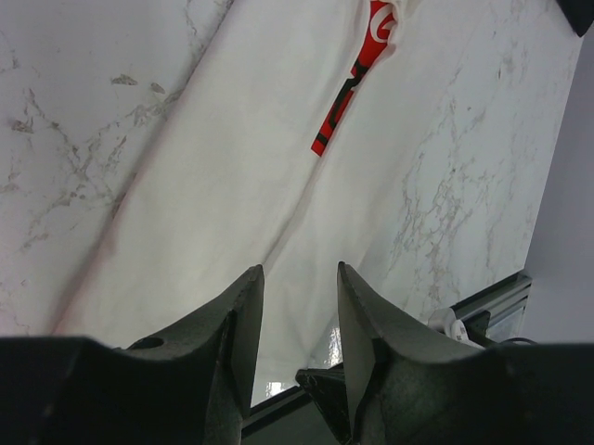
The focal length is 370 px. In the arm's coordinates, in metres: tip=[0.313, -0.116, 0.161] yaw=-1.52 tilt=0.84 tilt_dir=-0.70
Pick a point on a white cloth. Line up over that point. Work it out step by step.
White cloth: pixel (232, 194)
Spot straight below the gripper: (174, 201)
Offset right in the image ≈ 0.047 m
Offset up in the image ≈ 0.000 m
Image right, in the arm's axes = (cos(yaw), sin(yaw)) = (cos(-1.52), sin(-1.52)) = (0.051, -0.999)
Image up, in the arm's axes = (-sin(yaw), cos(yaw)) = (0.999, 0.051)
Move = offset right × image right + offset up × image up = 0.047 × (0.051, -0.999) + 0.000 × (0.999, 0.051) = (0.002, -0.047) m
Goal = tip + move = (0.313, -0.116) + (0.002, -0.047) = (0.315, -0.163) m
Length of the move = √(0.002² + (-0.047)²) = 0.047 m
Lined up before moving (within 0.02 m)? 0.047 ≥ 0.02, so no
